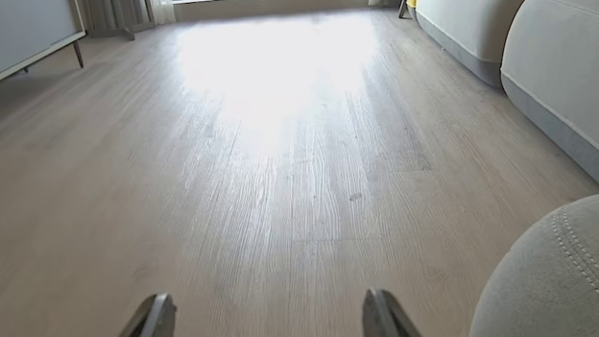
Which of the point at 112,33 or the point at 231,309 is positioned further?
the point at 112,33

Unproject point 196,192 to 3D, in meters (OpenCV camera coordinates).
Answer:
(-0.258, 0.060, 1.166)

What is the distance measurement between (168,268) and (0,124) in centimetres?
129.4

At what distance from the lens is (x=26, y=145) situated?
5.018ft

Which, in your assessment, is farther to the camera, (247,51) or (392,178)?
(247,51)

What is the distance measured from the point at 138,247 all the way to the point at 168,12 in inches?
110.96

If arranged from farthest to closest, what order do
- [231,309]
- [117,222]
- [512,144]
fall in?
[512,144] > [117,222] > [231,309]

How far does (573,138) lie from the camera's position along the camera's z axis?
1.100m

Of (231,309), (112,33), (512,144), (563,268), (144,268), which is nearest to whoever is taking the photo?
(563,268)

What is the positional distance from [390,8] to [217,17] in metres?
1.191

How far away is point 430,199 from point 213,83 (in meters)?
1.234

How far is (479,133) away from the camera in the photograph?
1364 millimetres

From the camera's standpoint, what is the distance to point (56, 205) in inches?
44.99

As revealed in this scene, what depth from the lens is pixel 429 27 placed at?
228.3 cm

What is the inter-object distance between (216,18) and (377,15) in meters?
1.132

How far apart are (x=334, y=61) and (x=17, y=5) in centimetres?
131.6

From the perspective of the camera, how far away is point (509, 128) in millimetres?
1385

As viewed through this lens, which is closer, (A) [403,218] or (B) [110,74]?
(A) [403,218]

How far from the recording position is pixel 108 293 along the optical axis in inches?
32.67

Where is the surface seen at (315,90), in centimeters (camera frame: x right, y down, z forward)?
(5.6, -28.5, 182.1)

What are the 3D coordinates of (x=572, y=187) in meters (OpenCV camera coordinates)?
(0.589, 0.045, 1.068)

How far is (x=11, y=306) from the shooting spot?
2.643 feet

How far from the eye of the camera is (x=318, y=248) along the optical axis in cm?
92.4
